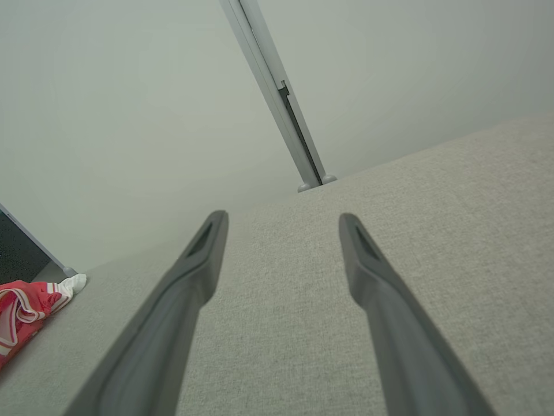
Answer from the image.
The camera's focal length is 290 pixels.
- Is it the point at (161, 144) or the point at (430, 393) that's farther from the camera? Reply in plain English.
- The more distant is the point at (161, 144).
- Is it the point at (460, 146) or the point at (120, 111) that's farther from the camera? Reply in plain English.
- The more distant is the point at (120, 111).
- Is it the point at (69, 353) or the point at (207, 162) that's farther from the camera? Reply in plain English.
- The more distant is the point at (207, 162).
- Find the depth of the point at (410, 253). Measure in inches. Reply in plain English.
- Roughly 9.8 inches.
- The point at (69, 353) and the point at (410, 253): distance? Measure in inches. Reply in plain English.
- The distance is about 16.7 inches.
